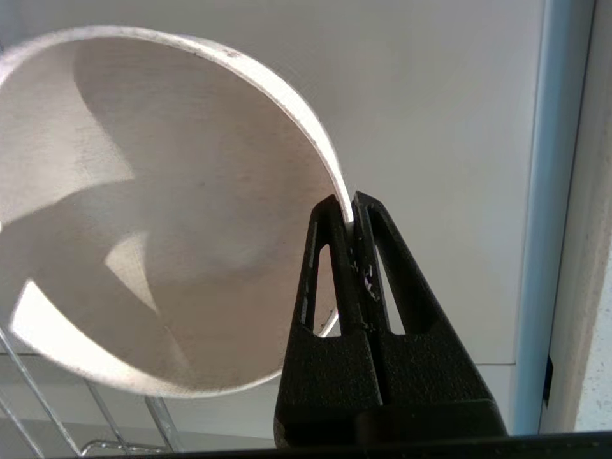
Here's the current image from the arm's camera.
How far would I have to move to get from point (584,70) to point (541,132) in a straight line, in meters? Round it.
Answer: 0.03
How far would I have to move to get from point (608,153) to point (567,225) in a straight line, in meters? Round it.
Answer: 0.05
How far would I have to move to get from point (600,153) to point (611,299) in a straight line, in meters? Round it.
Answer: 0.08
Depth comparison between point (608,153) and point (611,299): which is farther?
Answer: point (611,299)
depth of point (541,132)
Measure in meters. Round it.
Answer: 0.20
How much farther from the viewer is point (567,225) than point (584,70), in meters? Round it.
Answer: 0.03
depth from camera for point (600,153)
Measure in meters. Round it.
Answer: 0.19
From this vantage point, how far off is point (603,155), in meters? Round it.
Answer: 0.18
